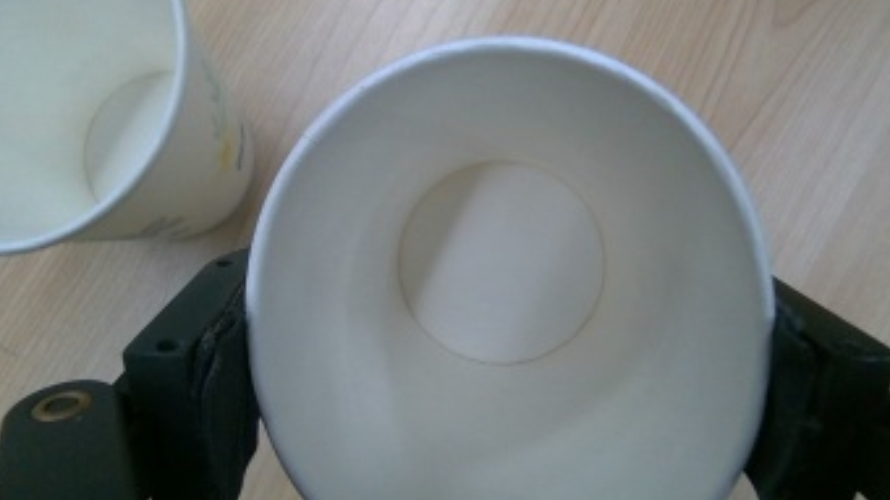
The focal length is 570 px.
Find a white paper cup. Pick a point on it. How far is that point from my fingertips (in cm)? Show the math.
Where the fingertips would meet: at (467, 307), depth ≈ 11.2 cm
White paper cup: at (509, 315), depth ≈ 13.1 cm
Forward = object depth - fingertip depth = 13.1 - 11.2 = 1.9 cm
Right of the fingertips ≈ 1.1 cm
Down from the fingertips ≈ 0.3 cm
Distance = sqrt(forward^2 + right^2 + down^2) = sqrt(1.9^2 + 1.1^2 + 0.3^2) = 2.2 cm
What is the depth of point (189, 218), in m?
0.150
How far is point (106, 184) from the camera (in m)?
0.181
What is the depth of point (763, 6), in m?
0.183
